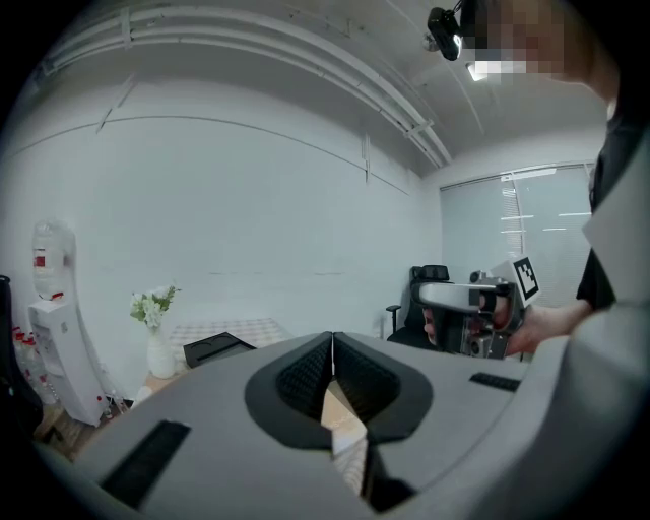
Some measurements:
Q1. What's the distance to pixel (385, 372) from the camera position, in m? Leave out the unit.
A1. 0.062

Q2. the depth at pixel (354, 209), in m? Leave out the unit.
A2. 1.387

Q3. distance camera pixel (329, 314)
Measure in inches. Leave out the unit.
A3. 49.3

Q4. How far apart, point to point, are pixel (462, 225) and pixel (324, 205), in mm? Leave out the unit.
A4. 1936

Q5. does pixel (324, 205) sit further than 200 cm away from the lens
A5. no

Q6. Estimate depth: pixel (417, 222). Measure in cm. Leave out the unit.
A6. 203.8

